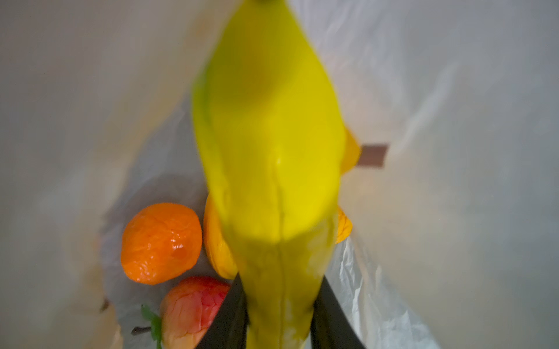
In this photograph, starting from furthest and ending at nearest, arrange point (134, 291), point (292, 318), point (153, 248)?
point (134, 291), point (153, 248), point (292, 318)

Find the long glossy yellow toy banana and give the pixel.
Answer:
(272, 151)

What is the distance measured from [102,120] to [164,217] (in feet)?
0.29

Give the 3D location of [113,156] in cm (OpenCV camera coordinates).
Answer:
(-13.3, -1.1, 15.8)

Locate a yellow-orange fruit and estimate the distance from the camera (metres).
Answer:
(215, 241), 0.162 metres

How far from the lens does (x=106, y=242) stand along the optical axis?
6.22 inches

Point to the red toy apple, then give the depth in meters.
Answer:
(193, 308), 0.149 meters

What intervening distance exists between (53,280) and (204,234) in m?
0.11

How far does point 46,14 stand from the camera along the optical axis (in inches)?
5.59

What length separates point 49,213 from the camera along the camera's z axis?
143 millimetres

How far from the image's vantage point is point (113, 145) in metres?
0.16

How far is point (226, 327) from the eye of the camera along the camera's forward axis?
0.06m

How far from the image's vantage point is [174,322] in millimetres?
147

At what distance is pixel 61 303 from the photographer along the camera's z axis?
14.6cm

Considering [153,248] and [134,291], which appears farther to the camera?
[134,291]

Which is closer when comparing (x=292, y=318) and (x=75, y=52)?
(x=292, y=318)

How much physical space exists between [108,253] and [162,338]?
77mm

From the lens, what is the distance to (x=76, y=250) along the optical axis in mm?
150

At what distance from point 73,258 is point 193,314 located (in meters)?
0.10

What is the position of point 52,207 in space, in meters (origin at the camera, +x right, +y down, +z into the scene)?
(-0.166, 0.025, 0.144)
